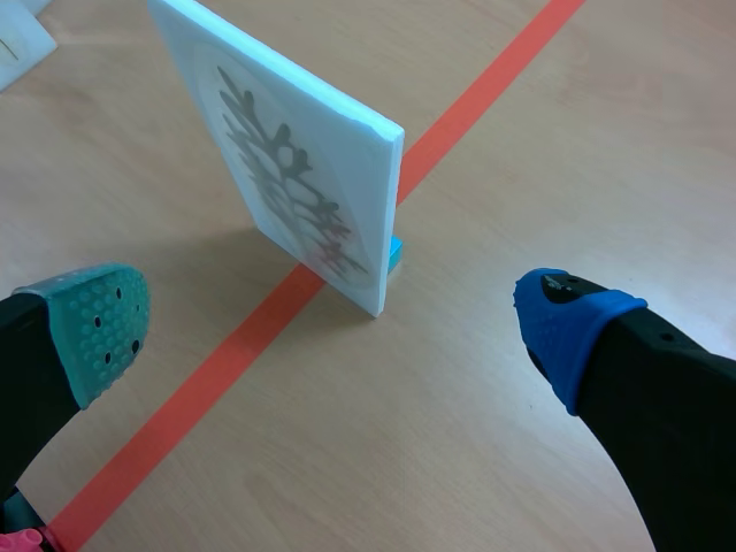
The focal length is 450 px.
Which of the two, the point at (53, 29) or the point at (38, 498), is further from the camera? Tell me briefly.

That's the point at (53, 29).

Which is farther away in this picture, the point at (585, 236) or the point at (518, 500)? Tell me briefly.

The point at (585, 236) sits farther back.

Between the point at (487, 409) and the point at (246, 240), which is further from where the shot was taken? Tell me briefly.

The point at (246, 240) is deeper.

